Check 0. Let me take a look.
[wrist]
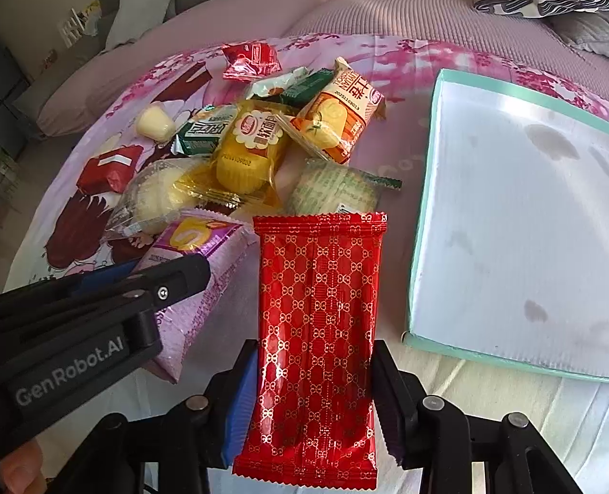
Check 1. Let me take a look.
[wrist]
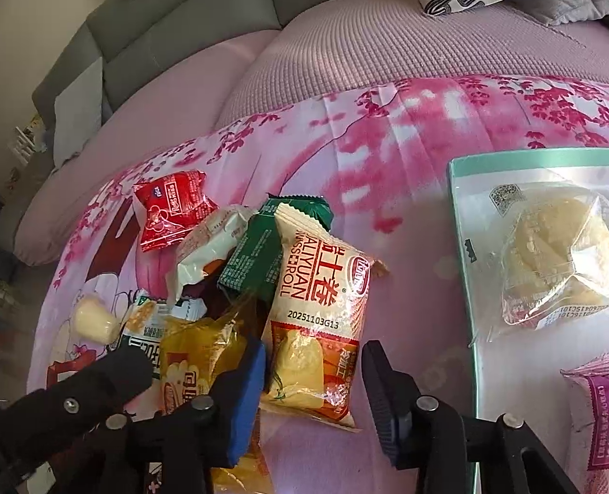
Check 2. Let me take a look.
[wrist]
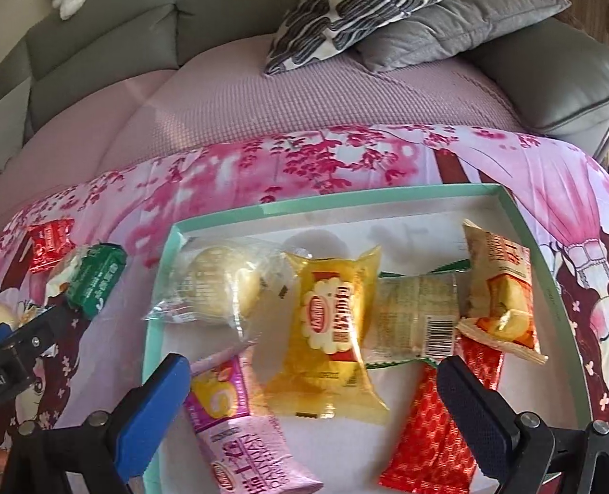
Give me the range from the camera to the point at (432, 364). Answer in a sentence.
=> Measured from the camera, the point at (432, 364) is 15.6 cm away.
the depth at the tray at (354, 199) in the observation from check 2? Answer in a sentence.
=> Along the camera's viewing axis, the tray at (354, 199) in the observation from check 2 is 23.2 cm out.
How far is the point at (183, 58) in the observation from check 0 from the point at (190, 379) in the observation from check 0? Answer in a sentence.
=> The vector from the point at (183, 58) in the observation from check 0 to the point at (190, 379) in the observation from check 0 has a length of 52.1 cm.
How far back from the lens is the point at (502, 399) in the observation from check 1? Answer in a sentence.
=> The point at (502, 399) in the observation from check 1 lies at roughly 9.8 cm from the camera.
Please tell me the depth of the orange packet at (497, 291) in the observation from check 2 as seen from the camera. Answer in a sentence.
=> Along the camera's viewing axis, the orange packet at (497, 291) in the observation from check 2 is 14.9 cm out.
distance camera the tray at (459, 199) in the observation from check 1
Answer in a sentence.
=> Relative to the camera, the tray at (459, 199) in the observation from check 1 sits at a depth of 13.2 cm.
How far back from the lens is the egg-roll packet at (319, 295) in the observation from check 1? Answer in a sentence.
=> The egg-roll packet at (319, 295) in the observation from check 1 appears at a camera distance of 12.0 cm.
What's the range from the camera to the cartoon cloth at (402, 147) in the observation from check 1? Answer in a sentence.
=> The cartoon cloth at (402, 147) in the observation from check 1 lies at roughly 19.7 cm from the camera.
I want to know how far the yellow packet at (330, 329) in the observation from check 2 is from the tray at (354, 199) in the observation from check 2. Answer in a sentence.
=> The estimated distance from the tray at (354, 199) in the observation from check 2 to the yellow packet at (330, 329) in the observation from check 2 is 11.9 cm.
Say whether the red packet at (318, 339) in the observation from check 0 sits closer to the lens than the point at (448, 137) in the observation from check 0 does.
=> yes
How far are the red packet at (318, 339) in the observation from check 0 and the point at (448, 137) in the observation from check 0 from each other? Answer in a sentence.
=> The point at (448, 137) in the observation from check 0 lies at a distance from the red packet at (318, 339) in the observation from check 0 of about 19.1 cm.
